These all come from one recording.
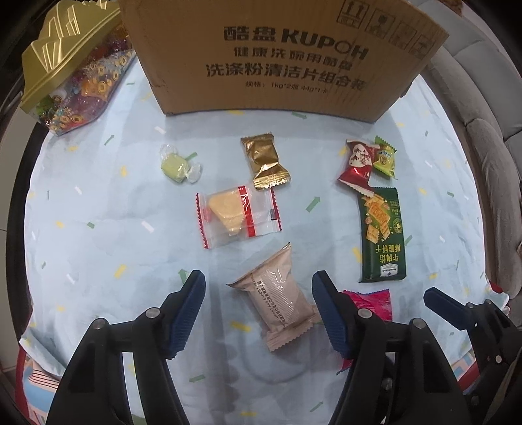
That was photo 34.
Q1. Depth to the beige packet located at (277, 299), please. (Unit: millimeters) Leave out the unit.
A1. 119

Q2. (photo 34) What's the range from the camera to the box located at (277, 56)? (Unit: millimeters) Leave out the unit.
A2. 109

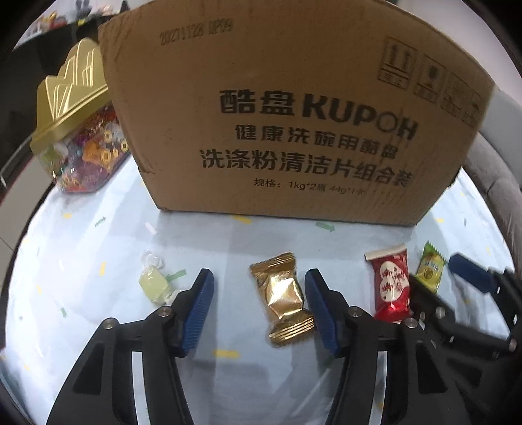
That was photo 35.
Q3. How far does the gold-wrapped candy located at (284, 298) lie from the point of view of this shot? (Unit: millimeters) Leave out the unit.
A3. 100

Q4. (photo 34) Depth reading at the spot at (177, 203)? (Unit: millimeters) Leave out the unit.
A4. 154

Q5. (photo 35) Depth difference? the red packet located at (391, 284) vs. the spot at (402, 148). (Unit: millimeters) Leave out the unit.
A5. 21

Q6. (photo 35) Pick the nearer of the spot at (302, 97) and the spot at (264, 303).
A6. spot at (302, 97)

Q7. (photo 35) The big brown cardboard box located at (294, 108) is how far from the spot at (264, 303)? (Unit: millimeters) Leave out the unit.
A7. 95

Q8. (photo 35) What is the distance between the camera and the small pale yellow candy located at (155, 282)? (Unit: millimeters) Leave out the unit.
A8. 104

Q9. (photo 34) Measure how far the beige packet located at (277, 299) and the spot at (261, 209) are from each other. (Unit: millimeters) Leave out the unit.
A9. 67

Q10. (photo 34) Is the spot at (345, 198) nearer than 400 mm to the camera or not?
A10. Yes

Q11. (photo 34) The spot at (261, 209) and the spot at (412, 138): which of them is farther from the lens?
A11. spot at (412, 138)

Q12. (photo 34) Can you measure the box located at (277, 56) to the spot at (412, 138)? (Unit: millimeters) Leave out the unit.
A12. 200

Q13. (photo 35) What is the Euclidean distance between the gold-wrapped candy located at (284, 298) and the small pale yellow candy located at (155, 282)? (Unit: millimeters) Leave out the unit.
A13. 75

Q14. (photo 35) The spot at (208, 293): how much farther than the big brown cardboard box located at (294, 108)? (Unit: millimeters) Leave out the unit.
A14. 30

